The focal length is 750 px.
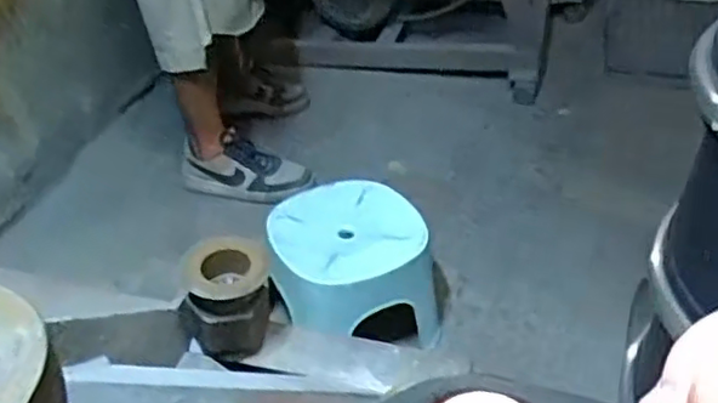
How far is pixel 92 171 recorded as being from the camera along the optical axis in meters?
1.451

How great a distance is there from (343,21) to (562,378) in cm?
97.5

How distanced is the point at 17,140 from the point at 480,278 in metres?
0.841

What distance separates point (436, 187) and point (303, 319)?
1.438ft

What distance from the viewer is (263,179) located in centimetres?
139.2

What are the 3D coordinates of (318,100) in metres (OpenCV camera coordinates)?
(-0.089, -0.222, 1.651)

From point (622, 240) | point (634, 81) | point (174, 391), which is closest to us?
point (174, 391)

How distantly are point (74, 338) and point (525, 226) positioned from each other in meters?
0.895

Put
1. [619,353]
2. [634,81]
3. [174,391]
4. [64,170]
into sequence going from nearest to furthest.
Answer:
[174,391] < [619,353] < [64,170] < [634,81]

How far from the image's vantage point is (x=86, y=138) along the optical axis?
143.6 centimetres

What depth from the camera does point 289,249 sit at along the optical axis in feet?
3.423

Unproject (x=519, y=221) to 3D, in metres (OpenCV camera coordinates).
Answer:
(0.286, 0.036, 1.341)

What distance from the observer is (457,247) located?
130.2 centimetres

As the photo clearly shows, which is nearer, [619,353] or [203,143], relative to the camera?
[619,353]

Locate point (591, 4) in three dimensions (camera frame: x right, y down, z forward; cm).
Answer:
(58.1, -49.3, 188.0)

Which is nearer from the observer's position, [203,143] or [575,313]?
[575,313]

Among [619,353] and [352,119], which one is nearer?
[619,353]

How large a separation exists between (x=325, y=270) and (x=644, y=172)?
707mm

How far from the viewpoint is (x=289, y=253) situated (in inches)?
40.88

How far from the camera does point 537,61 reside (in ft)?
5.368

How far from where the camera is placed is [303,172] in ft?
4.571

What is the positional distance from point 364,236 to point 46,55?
678 millimetres

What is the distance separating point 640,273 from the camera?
3.987ft
